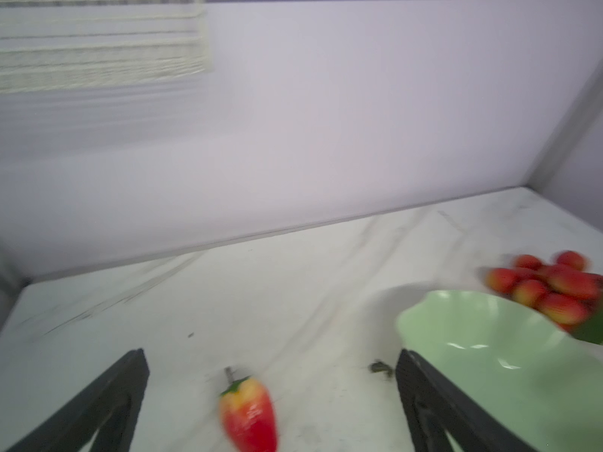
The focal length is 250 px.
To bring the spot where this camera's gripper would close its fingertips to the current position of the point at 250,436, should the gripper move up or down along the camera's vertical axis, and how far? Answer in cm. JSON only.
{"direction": "down", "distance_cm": 15.3}

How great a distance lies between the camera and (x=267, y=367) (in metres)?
0.340

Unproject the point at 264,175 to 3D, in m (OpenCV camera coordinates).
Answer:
(-0.073, -0.089, 0.473)

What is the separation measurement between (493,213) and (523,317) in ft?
1.065

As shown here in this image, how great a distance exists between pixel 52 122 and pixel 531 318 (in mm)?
680

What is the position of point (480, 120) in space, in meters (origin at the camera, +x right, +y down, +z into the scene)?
(0.370, -0.207, 0.572)

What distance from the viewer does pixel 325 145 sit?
0.481m

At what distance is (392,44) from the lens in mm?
418

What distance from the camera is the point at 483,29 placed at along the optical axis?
1.497 feet

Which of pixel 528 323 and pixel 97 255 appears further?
pixel 97 255

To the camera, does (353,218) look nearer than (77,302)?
No

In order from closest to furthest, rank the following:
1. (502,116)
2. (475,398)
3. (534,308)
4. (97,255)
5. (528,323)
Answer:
1. (475,398)
2. (528,323)
3. (534,308)
4. (97,255)
5. (502,116)

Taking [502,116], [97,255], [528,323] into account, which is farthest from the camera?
[502,116]

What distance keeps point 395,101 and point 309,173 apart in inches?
7.62

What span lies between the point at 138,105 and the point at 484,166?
74.4 centimetres

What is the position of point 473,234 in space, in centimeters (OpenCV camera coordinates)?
(34.8, 1.5, 56.2)

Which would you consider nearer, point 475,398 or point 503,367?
point 475,398

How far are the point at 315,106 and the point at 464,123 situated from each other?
33.9 centimetres

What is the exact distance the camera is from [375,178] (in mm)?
569

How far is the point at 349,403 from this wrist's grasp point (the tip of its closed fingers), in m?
0.281

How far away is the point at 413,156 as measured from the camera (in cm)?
56.8

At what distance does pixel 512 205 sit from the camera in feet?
2.113

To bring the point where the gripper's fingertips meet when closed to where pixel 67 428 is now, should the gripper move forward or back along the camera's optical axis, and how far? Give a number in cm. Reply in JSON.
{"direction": "back", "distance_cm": 3.9}

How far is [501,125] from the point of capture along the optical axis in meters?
0.603

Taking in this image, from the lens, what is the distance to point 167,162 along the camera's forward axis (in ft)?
1.305

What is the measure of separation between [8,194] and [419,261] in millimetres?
689

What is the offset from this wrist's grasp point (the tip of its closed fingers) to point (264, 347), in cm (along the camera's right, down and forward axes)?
(-4.4, 11.1, 26.5)
